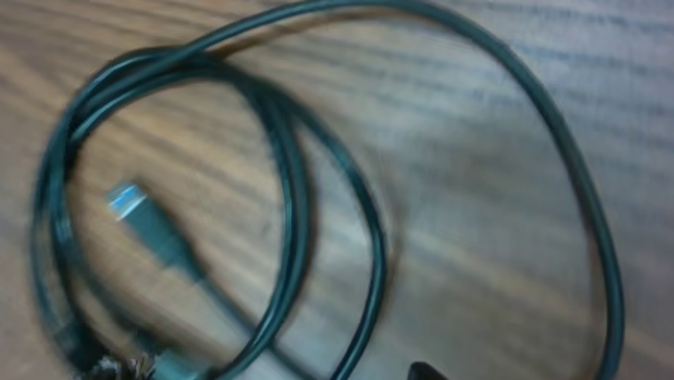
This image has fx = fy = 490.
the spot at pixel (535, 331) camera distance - 0.15 m
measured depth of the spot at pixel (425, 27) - 0.16 m
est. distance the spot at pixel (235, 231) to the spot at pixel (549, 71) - 0.11 m
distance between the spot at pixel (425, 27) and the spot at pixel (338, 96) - 0.03 m
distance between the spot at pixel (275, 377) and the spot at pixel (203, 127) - 0.10 m
